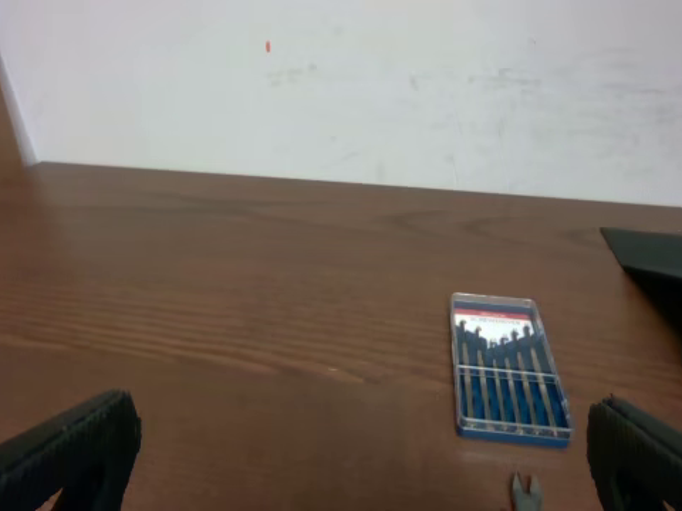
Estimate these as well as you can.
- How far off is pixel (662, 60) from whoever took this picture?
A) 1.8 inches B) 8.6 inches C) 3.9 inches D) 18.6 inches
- D)
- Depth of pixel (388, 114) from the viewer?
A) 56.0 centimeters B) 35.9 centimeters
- A)
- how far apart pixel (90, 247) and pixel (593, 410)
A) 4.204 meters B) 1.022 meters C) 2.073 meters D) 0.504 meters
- D)
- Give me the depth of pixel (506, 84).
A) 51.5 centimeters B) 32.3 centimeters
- A)
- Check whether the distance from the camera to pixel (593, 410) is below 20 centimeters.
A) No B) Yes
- B)
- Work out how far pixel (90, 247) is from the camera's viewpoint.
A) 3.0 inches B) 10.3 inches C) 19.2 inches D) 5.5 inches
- C)
